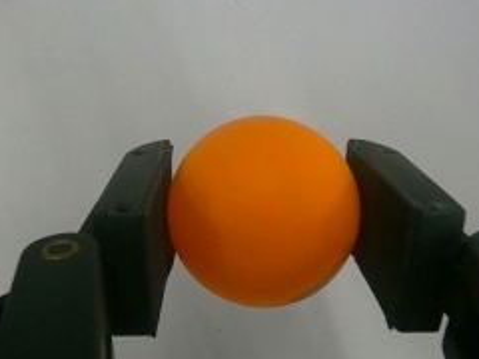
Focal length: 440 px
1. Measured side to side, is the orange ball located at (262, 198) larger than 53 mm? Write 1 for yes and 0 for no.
0
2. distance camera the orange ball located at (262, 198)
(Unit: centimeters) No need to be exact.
9
